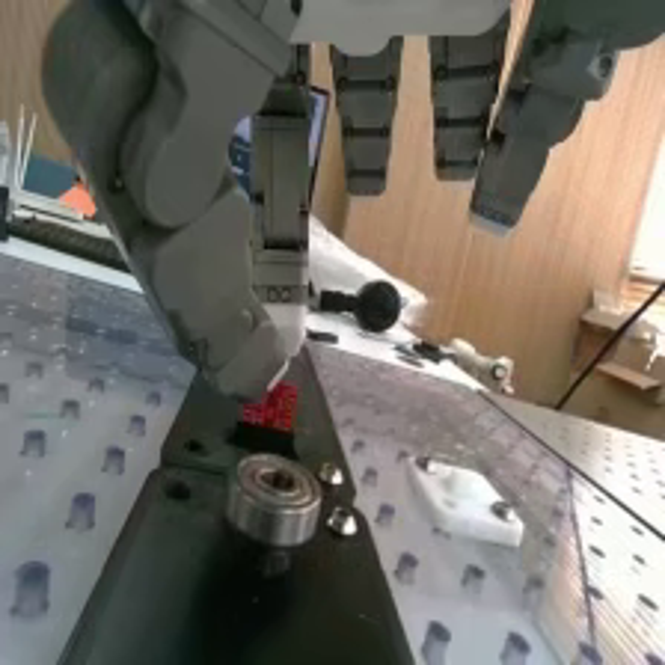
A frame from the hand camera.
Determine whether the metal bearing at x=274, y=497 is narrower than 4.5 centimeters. yes
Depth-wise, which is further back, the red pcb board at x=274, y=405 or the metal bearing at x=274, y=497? The red pcb board is deeper.
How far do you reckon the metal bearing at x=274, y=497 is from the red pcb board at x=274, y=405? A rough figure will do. I'd say 6 centimeters.
